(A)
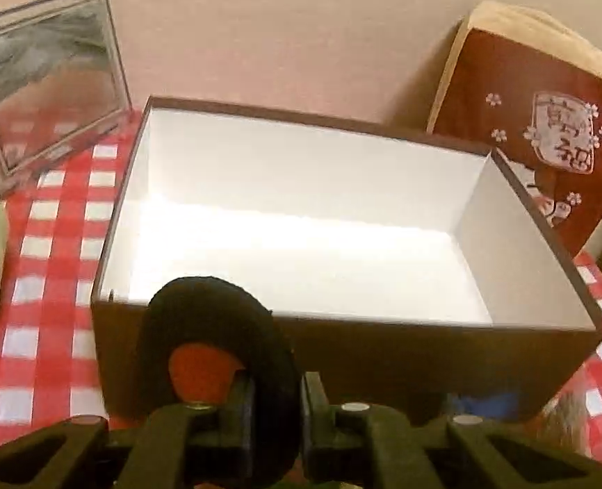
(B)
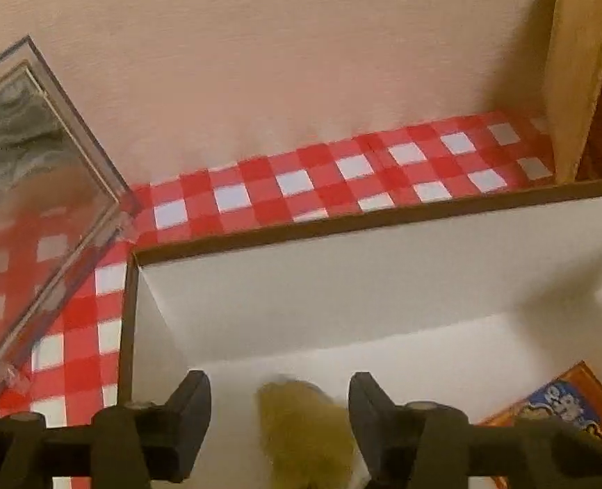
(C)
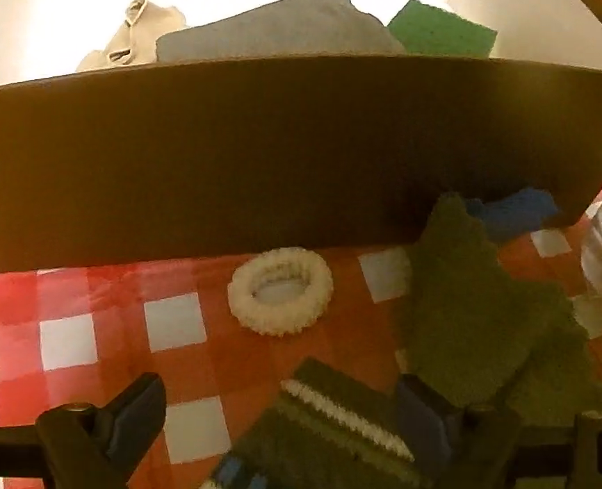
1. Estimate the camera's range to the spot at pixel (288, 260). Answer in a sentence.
It's roughly 24.9 centimetres from the lens.
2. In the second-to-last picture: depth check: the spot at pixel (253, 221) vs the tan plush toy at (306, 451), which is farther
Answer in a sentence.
I think the spot at pixel (253, 221).
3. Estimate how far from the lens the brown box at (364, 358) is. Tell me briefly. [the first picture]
Around 29.8 centimetres.
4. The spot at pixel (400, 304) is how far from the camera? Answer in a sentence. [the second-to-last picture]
I'd estimate 30.8 centimetres.
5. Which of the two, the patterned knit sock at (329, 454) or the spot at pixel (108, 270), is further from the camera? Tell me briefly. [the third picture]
the spot at pixel (108, 270)
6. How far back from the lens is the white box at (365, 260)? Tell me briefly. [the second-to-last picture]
Approximately 27.4 centimetres.
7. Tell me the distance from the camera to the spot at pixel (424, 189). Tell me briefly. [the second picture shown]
Somewhere near 43.2 centimetres.
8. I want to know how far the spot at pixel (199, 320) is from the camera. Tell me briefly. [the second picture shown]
29.2 centimetres or so.
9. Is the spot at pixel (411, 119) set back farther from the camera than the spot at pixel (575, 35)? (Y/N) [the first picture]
Y
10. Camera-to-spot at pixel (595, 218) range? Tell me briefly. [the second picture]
Roughly 27.8 centimetres from the viewpoint.
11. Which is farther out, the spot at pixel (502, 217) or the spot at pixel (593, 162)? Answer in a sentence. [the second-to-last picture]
The spot at pixel (593, 162) is farther.
